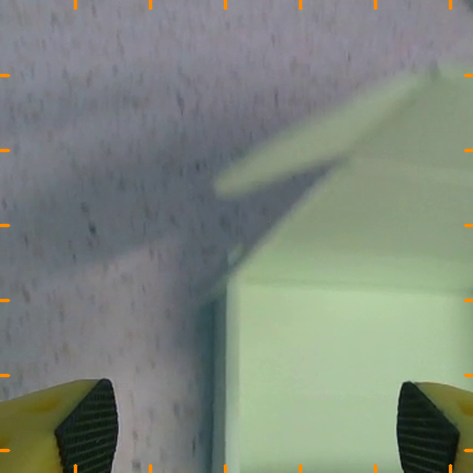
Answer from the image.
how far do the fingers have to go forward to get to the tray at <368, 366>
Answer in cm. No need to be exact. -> 12
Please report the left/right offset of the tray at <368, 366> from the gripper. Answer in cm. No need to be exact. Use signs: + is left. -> -5
